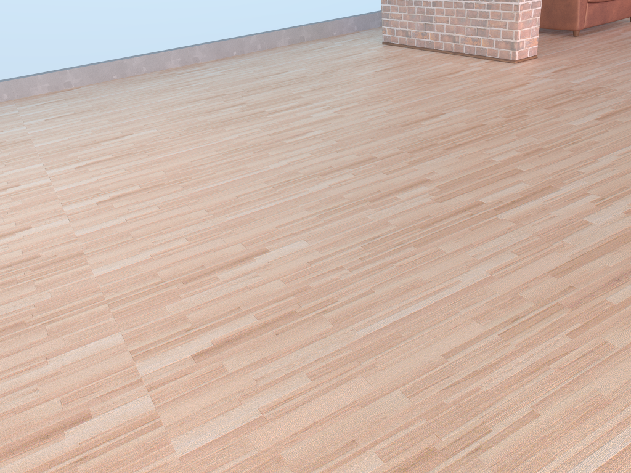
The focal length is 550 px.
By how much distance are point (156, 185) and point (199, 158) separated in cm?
31

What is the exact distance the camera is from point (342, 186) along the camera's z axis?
6.73 feet

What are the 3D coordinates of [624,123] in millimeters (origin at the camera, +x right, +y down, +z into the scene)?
(1326, -485, 2346)

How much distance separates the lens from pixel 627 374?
1.08 meters

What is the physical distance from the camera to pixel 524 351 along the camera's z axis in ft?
3.84

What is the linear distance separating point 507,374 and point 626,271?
0.52 metres

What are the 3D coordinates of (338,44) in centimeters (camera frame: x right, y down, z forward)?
(20, -171, 484)

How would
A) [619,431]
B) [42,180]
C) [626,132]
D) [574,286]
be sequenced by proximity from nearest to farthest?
[619,431] → [574,286] → [626,132] → [42,180]

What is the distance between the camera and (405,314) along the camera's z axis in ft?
4.35

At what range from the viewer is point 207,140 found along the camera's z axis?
272 cm

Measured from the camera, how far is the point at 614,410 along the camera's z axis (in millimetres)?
1010

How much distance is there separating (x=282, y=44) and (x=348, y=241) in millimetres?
3820

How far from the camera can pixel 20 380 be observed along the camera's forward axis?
49.2 inches

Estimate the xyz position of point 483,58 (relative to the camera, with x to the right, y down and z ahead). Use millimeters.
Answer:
(1145, -1212, 3726)

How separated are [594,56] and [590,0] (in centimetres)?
78

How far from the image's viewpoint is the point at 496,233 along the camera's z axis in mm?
1625

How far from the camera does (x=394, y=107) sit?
2.91m

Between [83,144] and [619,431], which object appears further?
[83,144]

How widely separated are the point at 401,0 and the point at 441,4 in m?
0.45

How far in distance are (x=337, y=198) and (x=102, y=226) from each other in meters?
0.85

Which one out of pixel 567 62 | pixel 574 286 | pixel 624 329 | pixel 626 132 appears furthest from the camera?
pixel 567 62

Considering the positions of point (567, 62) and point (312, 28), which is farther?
point (312, 28)

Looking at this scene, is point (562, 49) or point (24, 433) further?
point (562, 49)
